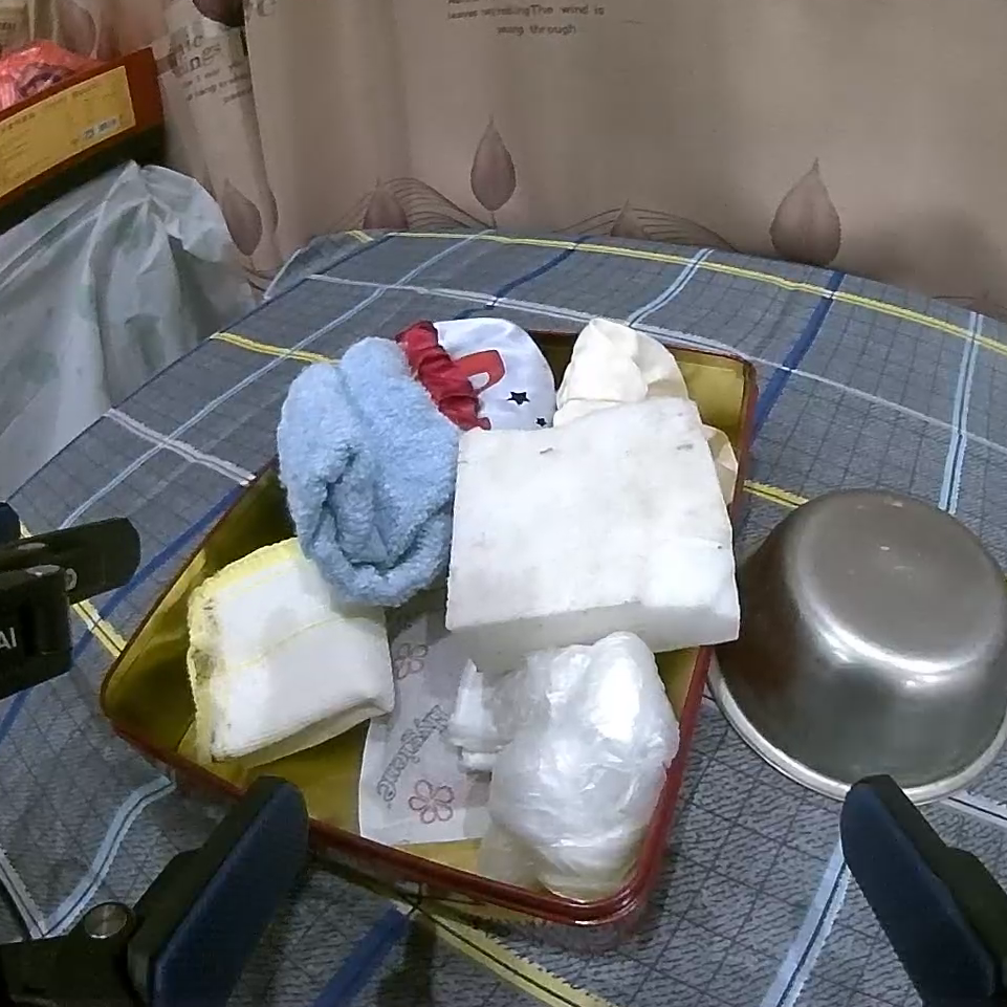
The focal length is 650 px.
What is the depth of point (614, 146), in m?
0.418
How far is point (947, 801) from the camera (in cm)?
17.9
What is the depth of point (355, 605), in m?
0.194
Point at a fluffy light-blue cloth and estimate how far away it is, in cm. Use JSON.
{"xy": [366, 453], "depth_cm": 17.3}
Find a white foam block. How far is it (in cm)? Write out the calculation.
Location: (592, 529)
Edge pixels: (452, 550), (728, 516)
Span in pixels = sqrt((728 - 452)^2 + (550 - 516)^2) = 278 px
Actual span ≈ 7.0 cm
Depth = focal length * actual span / span in pixels = 650 * 7.0 / 278 = 16.4 cm
